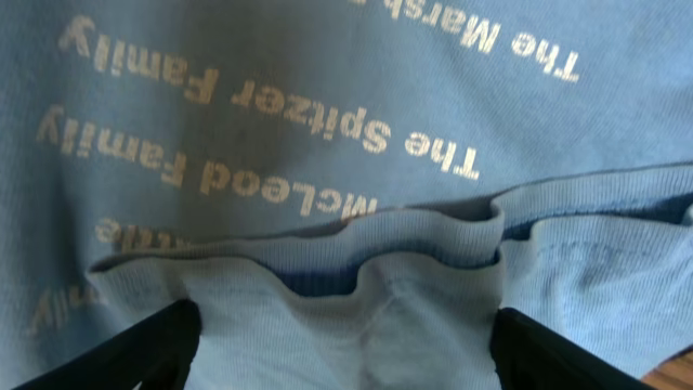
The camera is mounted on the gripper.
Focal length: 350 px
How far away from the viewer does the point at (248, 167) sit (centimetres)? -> The depth is 8.8 centimetres.
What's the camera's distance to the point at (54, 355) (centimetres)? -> 9.2 centimetres from the camera.
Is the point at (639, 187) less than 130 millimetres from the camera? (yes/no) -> yes
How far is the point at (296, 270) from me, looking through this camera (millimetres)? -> 92 millimetres, roughly.
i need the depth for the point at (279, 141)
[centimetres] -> Roughly 9.0 centimetres.
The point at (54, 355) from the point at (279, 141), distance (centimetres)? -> It comes to 8.2 centimetres.
